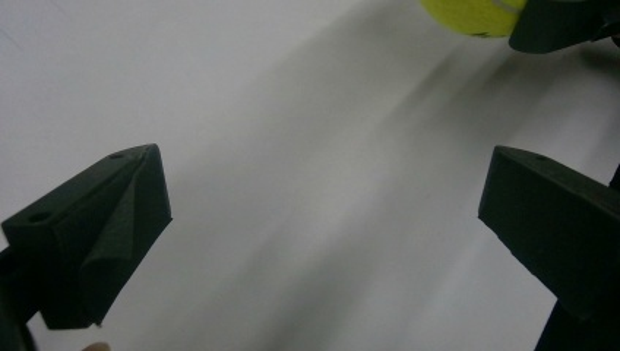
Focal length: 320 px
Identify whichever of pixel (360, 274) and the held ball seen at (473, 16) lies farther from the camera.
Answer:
pixel (360, 274)
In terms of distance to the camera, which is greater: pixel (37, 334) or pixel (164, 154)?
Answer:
pixel (164, 154)
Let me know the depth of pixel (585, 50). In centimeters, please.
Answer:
20.5
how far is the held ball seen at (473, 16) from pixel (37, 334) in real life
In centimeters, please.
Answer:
17.5
